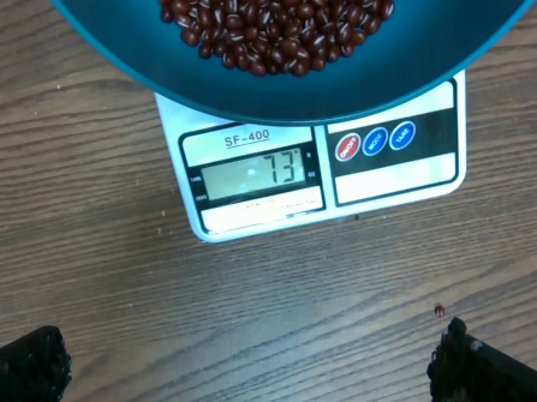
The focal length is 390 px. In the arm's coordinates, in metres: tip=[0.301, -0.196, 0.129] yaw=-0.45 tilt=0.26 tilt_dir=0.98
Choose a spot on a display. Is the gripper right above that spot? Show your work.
Display: at (258, 173)
Going straight down, the gripper lands at: (249, 229)
Offset right in the image ≈ 0.005 m
Offset up in the image ≈ 0.031 m
Image right, in the arm's axes = (cos(yaw), sin(yaw)) = (cos(-0.45), sin(-0.45)) = (0.900, -0.435)
Image up, in the arm's axes = (-sin(yaw), cos(yaw)) = (0.435, 0.900)
Move = offset right × image right + offset up × image up = 0.005 × (0.900, -0.435) + 0.031 × (0.435, 0.900) = (0.018, 0.026) m
Target = tip + move = (0.301, -0.196) + (0.018, 0.026) = (0.319, -0.170) m
Length of the move = √(0.018² + 0.026²) = 0.032 m
Lined up (within 0.02 m)? 0.032 ≥ 0.02, so no
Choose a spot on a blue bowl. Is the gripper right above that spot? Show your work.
Blue bowl: at (442, 29)
Going straight down, the gripper lands at: (249, 229)
Offset right in the image ≈ 0.069 m
Offset up in the image ≈ 0.090 m
Image right, in the arm's axes = (cos(yaw), sin(yaw)) = (cos(-0.45), sin(-0.45)) = (0.900, -0.435)
Image up, in the arm's axes = (-sin(yaw), cos(yaw)) = (0.435, 0.900)
Move = offset right × image right + offset up × image up = 0.069 × (0.900, -0.435) + 0.090 × (0.435, 0.900) = (0.101, 0.051) m
Target = tip + move = (0.301, -0.196) + (0.101, 0.051) = (0.402, -0.145) m
Length of the move = √(0.101² + 0.051²) = 0.113 m
Lined up (within 0.02 m)? 0.113 ≥ 0.02, so no
